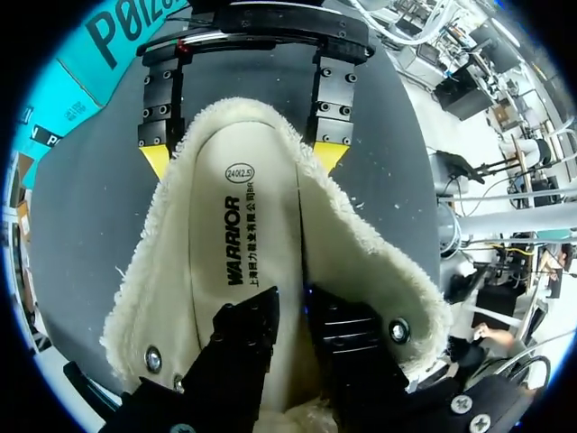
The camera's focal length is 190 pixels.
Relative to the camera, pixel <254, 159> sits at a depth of 99 mm.
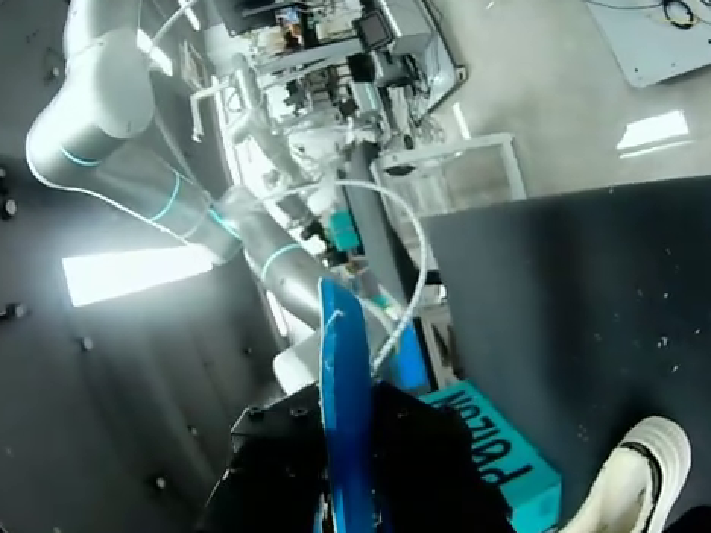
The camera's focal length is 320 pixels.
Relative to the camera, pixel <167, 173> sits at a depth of 409 mm.
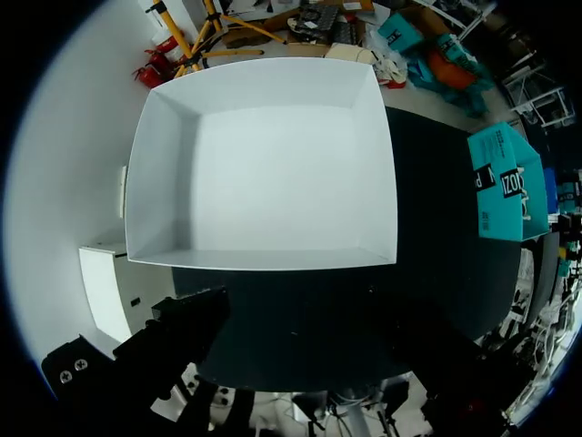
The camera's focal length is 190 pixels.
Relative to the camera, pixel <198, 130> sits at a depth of 339 mm.
